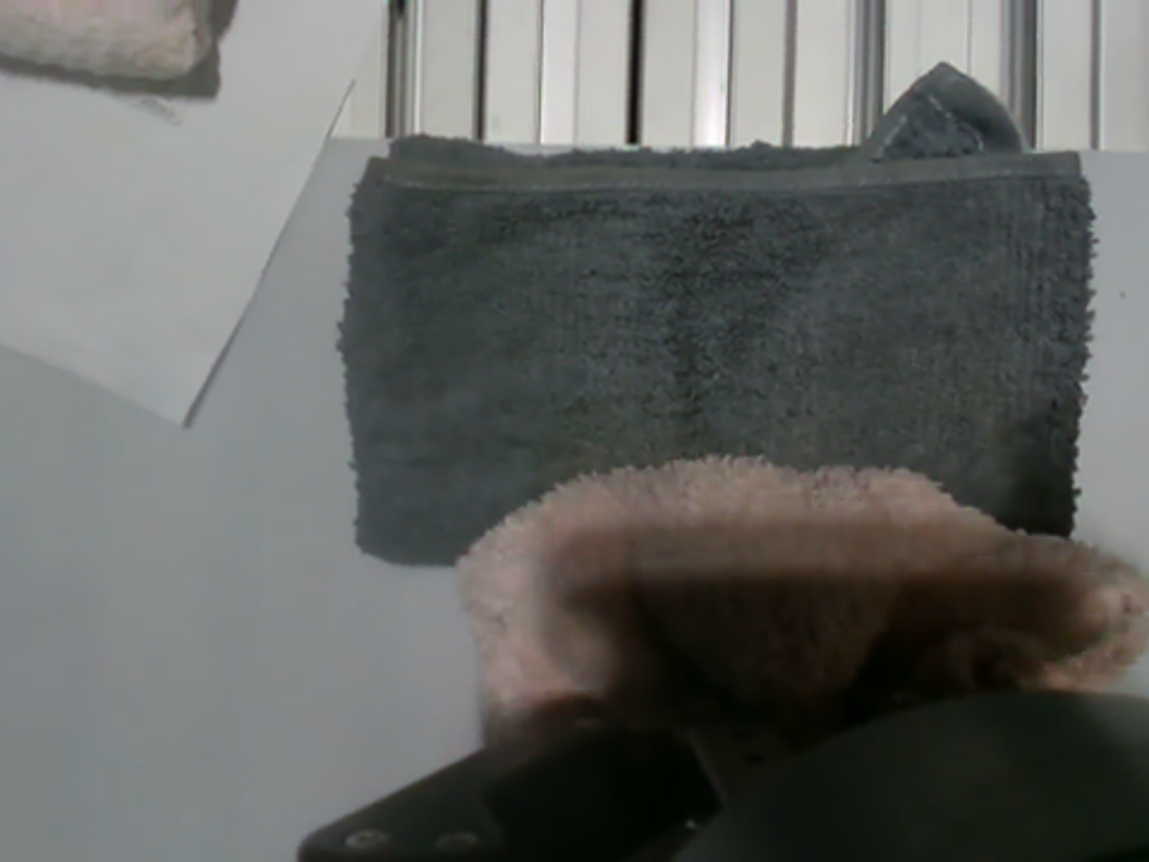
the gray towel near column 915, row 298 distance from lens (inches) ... 10.7
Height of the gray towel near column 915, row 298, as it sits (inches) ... 2.6
